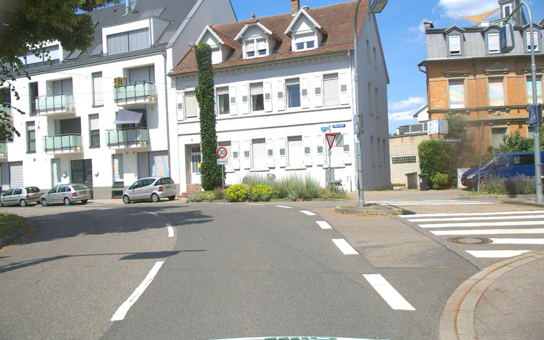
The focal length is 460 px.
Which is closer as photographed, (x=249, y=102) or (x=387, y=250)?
(x=387, y=250)

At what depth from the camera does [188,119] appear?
3294 centimetres

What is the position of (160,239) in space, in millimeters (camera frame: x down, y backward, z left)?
(1510, -10017, 2536)

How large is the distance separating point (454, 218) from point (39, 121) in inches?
1422

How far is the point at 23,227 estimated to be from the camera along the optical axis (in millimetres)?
13365

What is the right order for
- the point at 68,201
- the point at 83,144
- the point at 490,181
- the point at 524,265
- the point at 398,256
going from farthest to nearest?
1. the point at 83,144
2. the point at 68,201
3. the point at 490,181
4. the point at 398,256
5. the point at 524,265

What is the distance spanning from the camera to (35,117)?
125 ft

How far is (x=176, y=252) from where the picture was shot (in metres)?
8.36

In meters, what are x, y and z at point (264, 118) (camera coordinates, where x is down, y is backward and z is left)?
(-3.12, -30.60, 0.82)

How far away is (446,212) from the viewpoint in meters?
12.7

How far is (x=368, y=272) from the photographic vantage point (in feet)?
21.1

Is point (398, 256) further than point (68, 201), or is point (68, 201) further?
point (68, 201)

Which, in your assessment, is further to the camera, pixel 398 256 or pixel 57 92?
pixel 57 92

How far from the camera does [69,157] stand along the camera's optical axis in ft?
121

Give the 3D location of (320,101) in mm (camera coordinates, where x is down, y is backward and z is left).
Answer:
(-4003, -29166, -2805)

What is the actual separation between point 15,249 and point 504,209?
1238cm

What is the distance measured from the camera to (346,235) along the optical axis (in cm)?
946

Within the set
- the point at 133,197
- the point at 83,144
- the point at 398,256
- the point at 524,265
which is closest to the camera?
the point at 524,265

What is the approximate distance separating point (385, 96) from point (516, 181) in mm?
20500

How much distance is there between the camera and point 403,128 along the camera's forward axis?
59.2 m

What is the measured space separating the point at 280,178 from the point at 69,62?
77.8 feet

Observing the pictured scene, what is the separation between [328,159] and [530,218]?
18514 mm

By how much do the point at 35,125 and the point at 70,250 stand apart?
1320 inches
